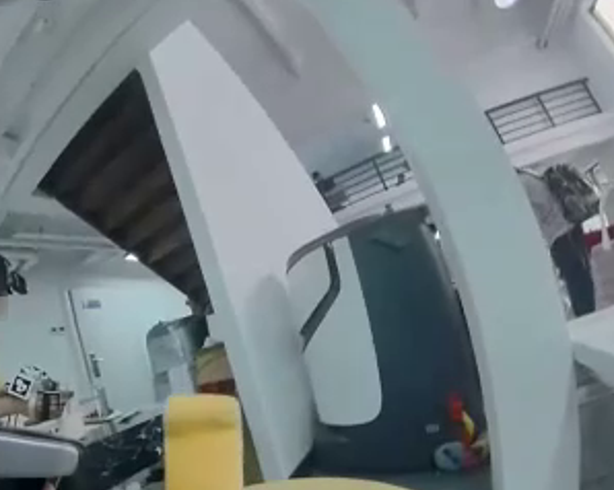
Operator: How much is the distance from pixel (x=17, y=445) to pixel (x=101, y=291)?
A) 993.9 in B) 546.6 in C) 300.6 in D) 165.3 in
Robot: D)
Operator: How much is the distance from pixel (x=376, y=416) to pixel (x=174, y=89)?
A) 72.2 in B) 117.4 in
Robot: A)
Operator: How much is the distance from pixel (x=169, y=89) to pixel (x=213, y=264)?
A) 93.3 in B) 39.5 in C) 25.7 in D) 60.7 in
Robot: B)
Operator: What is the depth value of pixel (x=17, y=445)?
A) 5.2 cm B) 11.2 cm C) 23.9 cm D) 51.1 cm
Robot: B)
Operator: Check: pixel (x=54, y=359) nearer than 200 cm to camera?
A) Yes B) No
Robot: B)
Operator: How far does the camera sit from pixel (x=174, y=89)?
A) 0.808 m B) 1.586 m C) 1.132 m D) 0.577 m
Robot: B)
